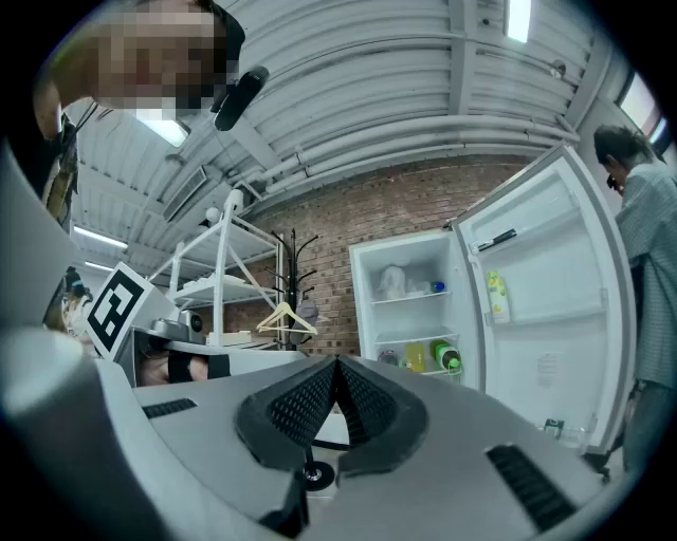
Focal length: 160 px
depth to the surface at (325, 333): 1.25 m
3D distance between the surface at (317, 218) and the surface at (337, 249): 0.43 m
the surface at (292, 244)/the surface at (337, 249) farther from lens: the surface at (337, 249)
